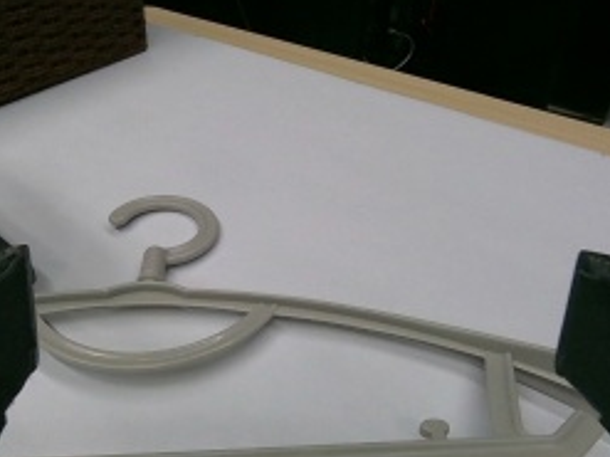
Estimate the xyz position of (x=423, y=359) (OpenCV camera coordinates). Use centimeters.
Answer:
(5.2, 5.9, 24.9)

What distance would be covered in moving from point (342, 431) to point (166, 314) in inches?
3.92

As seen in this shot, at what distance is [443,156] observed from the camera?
1.282 feet

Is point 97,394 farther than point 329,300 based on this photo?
No

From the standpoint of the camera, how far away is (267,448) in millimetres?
197

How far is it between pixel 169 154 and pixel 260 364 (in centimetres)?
19.4

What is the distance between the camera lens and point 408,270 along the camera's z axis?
0.970 feet

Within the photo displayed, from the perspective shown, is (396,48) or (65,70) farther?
(396,48)

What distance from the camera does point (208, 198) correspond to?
0.34 meters

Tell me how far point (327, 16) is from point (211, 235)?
1.34 meters

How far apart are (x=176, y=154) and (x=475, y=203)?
0.665 feet

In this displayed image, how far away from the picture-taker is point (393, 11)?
1804 millimetres

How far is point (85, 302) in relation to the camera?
0.25 meters

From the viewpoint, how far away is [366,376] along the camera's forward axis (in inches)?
9.41

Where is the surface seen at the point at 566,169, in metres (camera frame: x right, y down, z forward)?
(0.175, -0.040, 0.385)

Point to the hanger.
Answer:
(509, 396)

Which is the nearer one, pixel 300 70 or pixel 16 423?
pixel 16 423

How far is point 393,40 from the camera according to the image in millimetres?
1808
